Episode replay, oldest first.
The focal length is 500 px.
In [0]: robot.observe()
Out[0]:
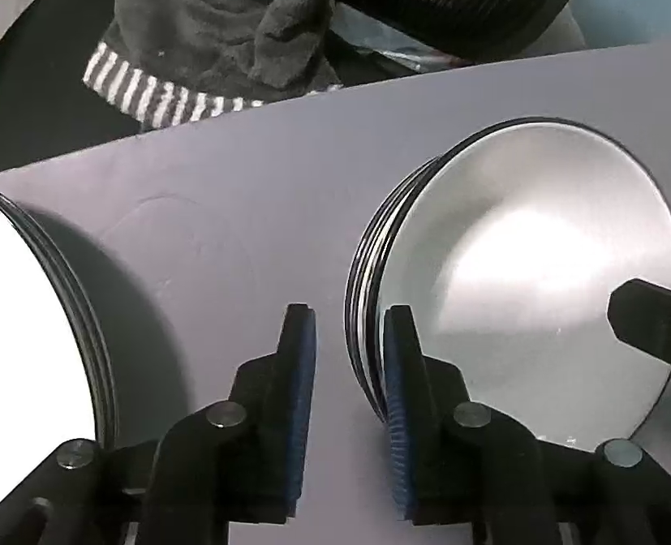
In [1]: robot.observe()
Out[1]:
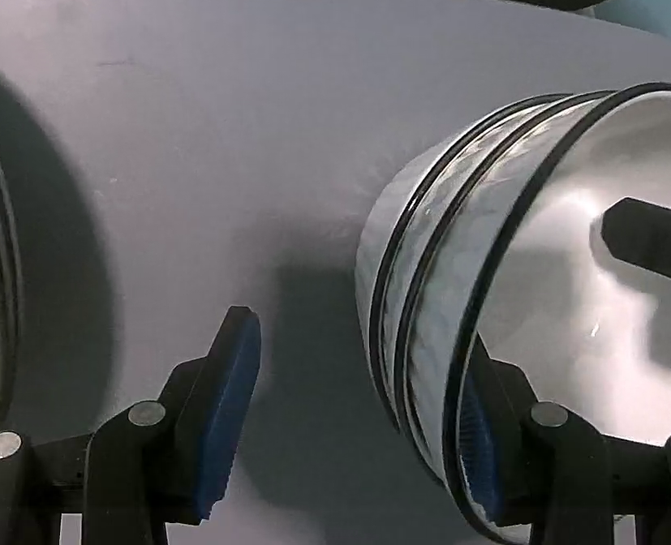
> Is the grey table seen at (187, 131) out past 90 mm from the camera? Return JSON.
{"result": true}
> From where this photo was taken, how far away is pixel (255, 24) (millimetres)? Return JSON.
{"result_mm": 144}
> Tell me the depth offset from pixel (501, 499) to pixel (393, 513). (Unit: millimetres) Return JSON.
{"result_mm": 135}
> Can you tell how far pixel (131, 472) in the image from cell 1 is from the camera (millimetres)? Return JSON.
{"result_mm": 67}
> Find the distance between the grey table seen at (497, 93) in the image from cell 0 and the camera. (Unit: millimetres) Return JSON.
{"result_mm": 217}
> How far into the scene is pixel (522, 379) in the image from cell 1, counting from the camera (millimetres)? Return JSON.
{"result_mm": 92}
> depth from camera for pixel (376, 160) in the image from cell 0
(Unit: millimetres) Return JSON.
{"result_mm": 213}
